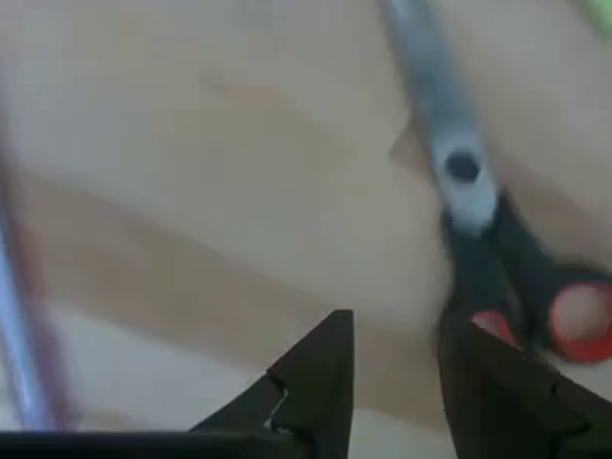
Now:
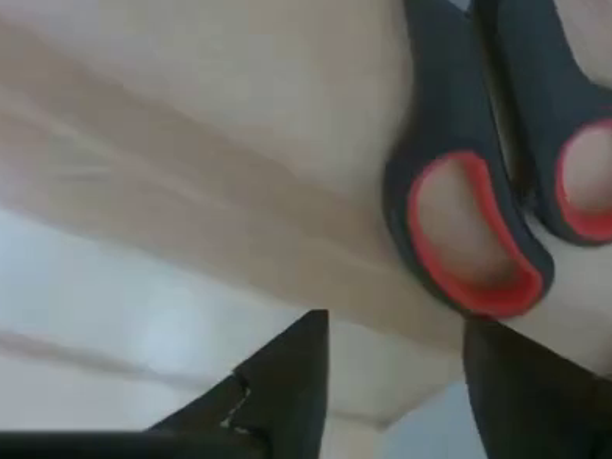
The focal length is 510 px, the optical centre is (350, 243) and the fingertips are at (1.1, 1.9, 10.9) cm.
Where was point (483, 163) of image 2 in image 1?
[502, 317]
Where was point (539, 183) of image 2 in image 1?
[540, 327]
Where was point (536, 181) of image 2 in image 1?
[538, 326]
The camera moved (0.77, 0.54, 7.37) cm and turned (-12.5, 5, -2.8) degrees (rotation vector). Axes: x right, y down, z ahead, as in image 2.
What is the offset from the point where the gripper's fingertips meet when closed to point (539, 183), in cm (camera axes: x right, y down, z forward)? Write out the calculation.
In image 1: (540, 327)
Lens distortion: small
With the camera's turn undone = (540, 327) rotated by (12.5, -5, 2.8) degrees = (487, 222)
Disparity in x = 487 - 539 = -52 px
Pixels from centre = 487 - 350 = 137 px
Depth = (focal length * move right - pixels from centre * move ahead) / disparity = (510 * 0.77 - 137 * 7.37) / (-52) = (392.7 - 1009.69) / (-52) = -616.99 / (-52) = 11.9 cm
Right of the camera = (x - centre x) * depth / focal length = (539 - 350) * 11.9 / 510 = 4.4 cm
Down from the camera = (y - centre y) * depth / focal length = (183 - 243) * 11.9 / 510 = -1.4 cm
From the fingertips = (right, down, depth) - fingertips = (4.4, -1.4, 11.9) - (1.1, 1.9, 10.9) = (3.3, -3.3, 1.0) cm
Between the fingers? no
